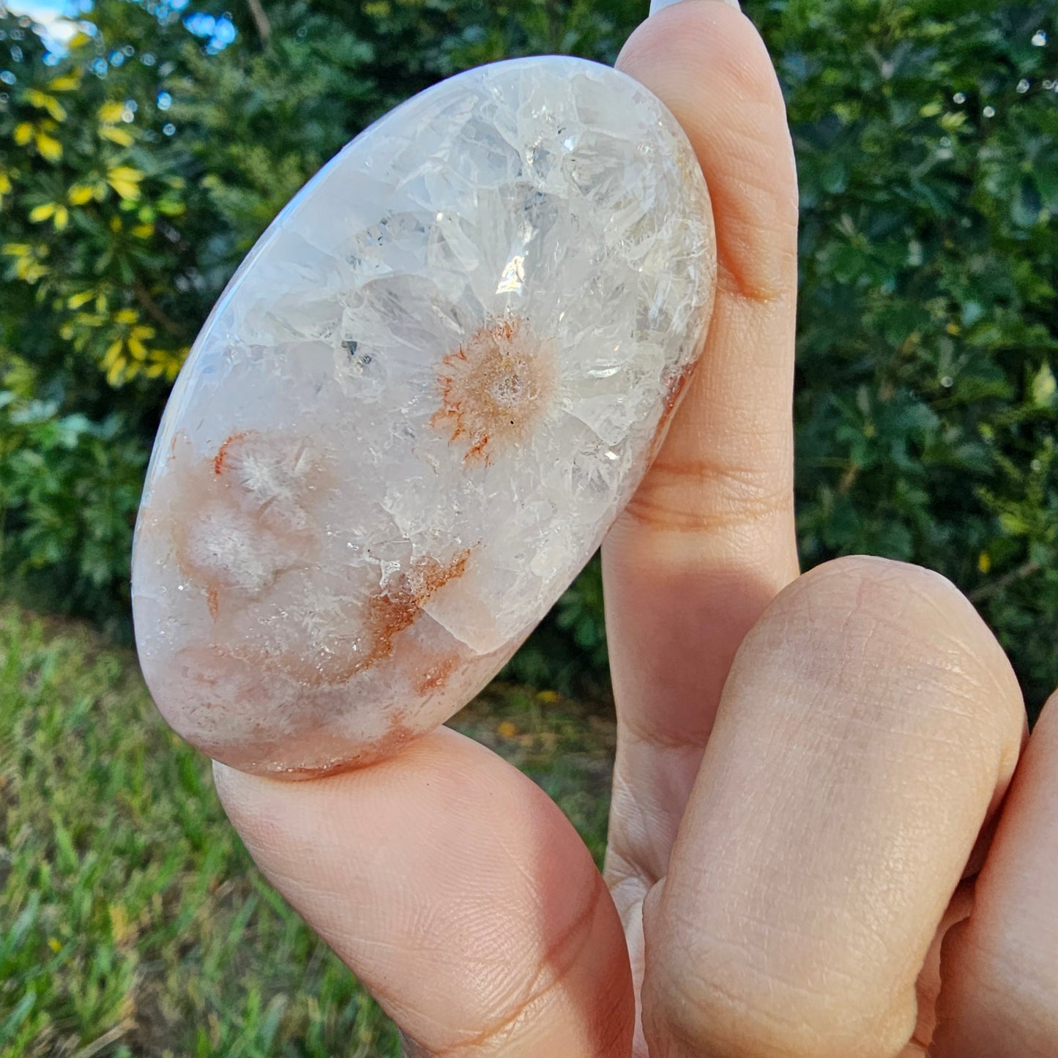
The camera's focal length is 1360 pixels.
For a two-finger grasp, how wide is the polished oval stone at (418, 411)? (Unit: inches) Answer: 1.5 inches.
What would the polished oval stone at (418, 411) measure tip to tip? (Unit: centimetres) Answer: 6.8 centimetres.
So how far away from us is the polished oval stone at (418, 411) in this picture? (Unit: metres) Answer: 0.115 metres.
